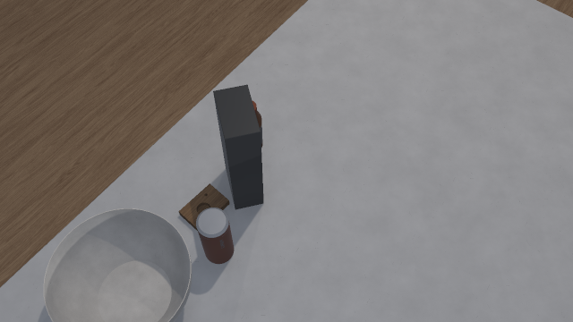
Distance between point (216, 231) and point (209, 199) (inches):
6.6 inches
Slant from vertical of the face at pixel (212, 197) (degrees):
89 deg
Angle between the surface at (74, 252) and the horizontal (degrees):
74 deg
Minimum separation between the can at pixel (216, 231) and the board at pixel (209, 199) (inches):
1.1 inches
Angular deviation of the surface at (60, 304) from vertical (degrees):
17 deg
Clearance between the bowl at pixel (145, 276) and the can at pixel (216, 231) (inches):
1.0 inches
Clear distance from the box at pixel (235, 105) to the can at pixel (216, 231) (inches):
2.3 inches
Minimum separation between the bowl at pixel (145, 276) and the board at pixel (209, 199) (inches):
2.7 inches
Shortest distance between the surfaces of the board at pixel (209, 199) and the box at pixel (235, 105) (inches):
0.3 inches
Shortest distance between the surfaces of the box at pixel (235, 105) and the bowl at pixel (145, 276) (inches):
4.8 inches
